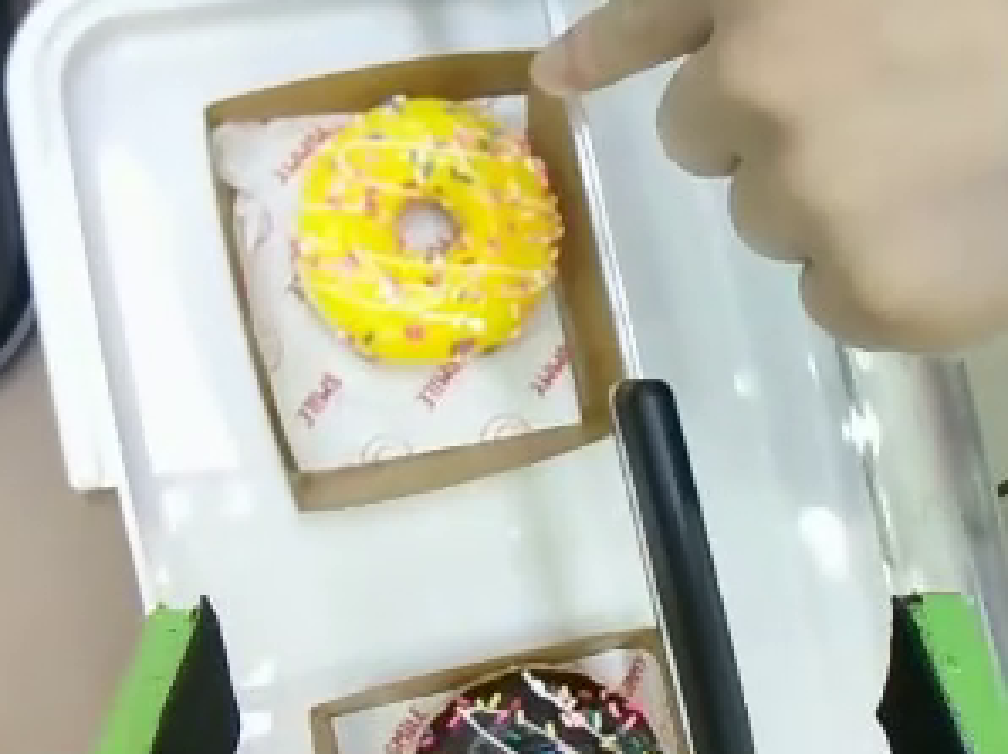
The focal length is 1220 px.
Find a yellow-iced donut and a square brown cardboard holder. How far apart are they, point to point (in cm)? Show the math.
Yellow-iced donut: pixel (427, 218), depth ≈ 43.6 cm
Square brown cardboard holder: pixel (468, 79), depth ≈ 44.4 cm
Offset in the image plane ≈ 5.3 cm
Depth offset = 44.4 - 43.6 = 0.8 cm
Straight-line distance = √(offset in the image plane² + depth offset²) = √(5.3² + 0.8²) = 5.4 cm
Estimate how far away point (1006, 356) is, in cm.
155.6
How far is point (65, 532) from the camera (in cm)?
38.7
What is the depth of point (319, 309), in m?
0.408
